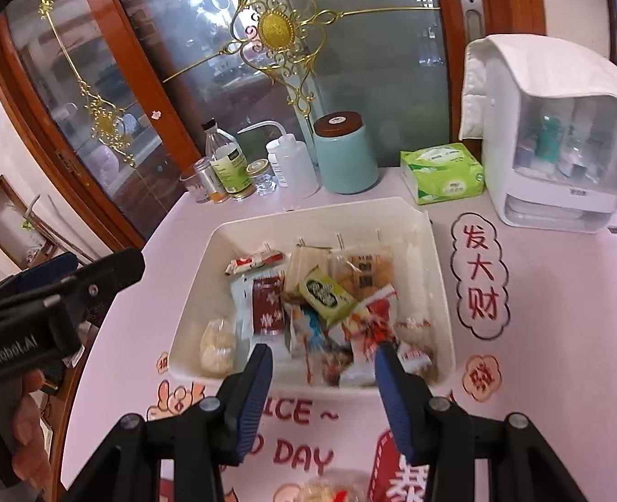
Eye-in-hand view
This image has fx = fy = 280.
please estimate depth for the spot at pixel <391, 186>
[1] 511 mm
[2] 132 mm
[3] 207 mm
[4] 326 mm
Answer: 1
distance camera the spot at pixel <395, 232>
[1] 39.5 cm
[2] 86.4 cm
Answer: 1
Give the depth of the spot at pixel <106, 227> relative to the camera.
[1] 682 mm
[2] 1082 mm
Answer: 2
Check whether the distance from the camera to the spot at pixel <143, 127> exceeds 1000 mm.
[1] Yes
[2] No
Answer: 2
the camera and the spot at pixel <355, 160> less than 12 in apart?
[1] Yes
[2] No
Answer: 2
